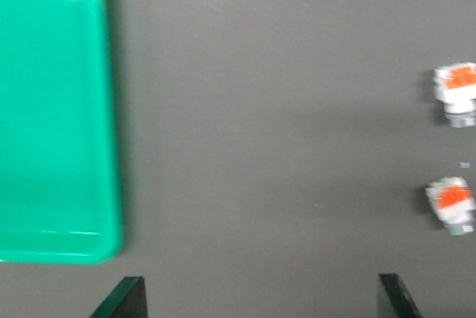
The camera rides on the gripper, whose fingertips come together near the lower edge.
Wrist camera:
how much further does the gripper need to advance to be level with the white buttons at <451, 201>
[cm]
30.4 centimeters forward.
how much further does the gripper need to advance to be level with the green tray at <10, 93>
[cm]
30.2 centimeters forward.
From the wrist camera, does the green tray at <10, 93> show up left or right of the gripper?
Left!
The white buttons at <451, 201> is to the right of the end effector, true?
Yes
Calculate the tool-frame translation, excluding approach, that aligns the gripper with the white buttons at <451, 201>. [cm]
18.5 centimeters right / 2.8 centimeters down.
